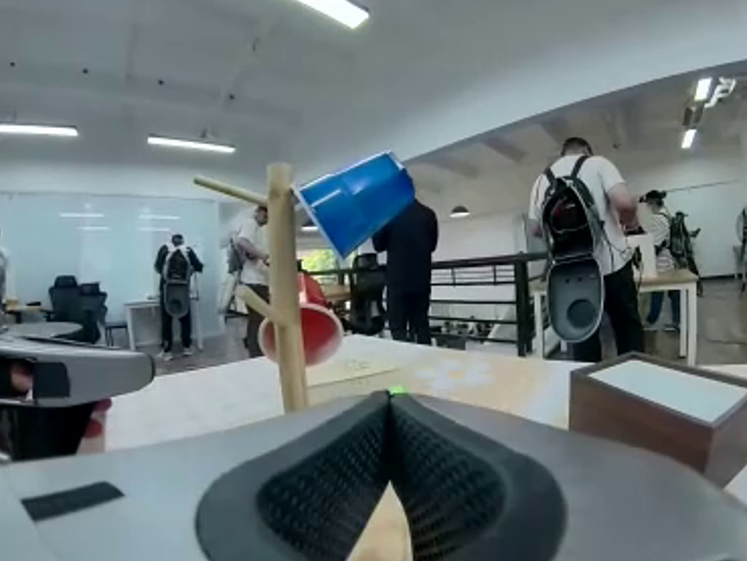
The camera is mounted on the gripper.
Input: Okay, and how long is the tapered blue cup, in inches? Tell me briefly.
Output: Judging from the image, the tapered blue cup is about 3.2 inches long.
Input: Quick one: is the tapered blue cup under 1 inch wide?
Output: no
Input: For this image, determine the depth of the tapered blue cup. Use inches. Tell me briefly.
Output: The camera sees the tapered blue cup at a depth of 8.5 inches.
